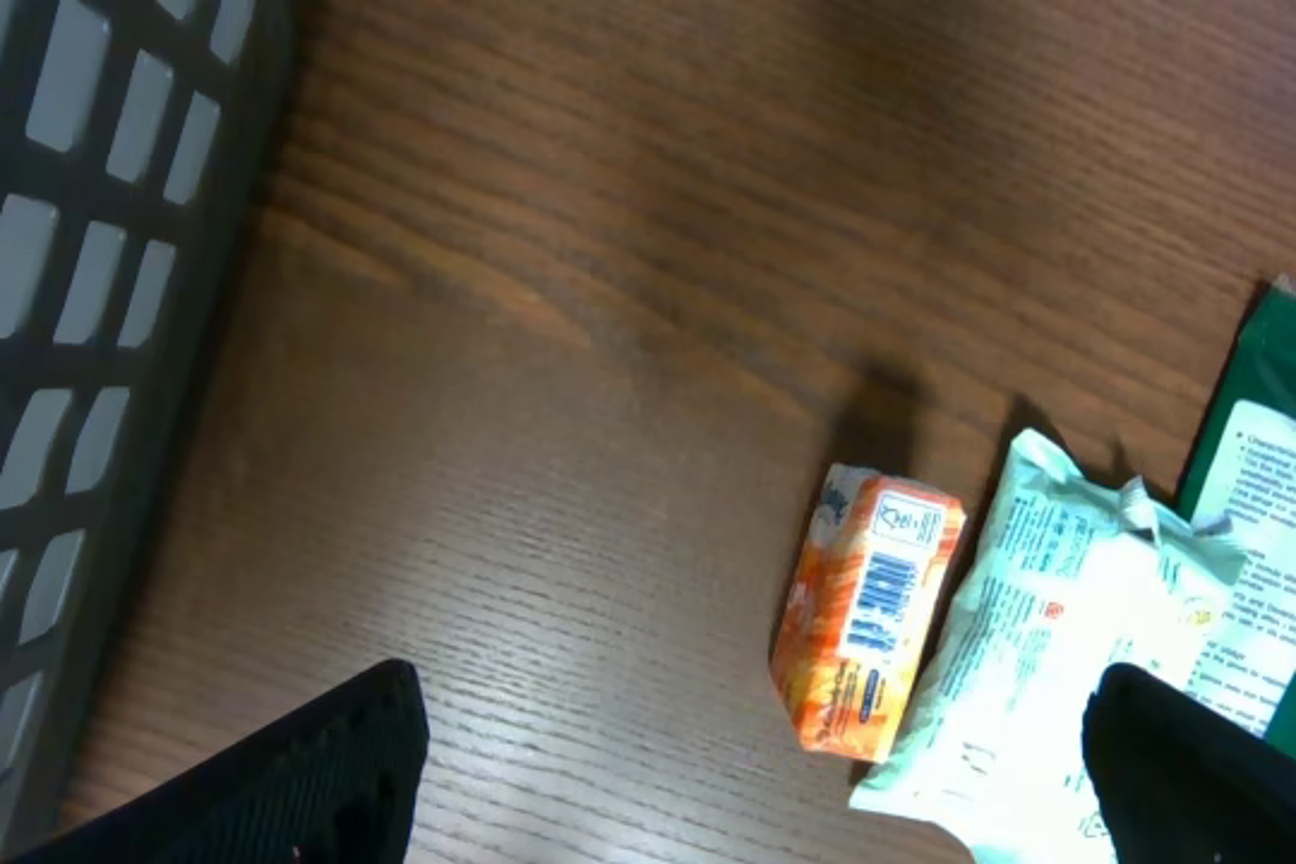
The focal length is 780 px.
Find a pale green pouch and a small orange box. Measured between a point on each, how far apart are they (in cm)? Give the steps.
Pale green pouch: at (1098, 586), depth ≈ 23.4 cm
Small orange box: at (884, 526), depth ≈ 20.3 cm
Gap in the image plane ≈ 7.3 cm
Depth gap = 23.4 − 20.3 = 3.1 cm
Total distance = √(gap in the image plane² + depth gap²) = √(7.3² + 3.1²) = 7.9 cm
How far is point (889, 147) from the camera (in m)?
0.255
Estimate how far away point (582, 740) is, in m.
0.249
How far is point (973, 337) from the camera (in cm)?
25.9
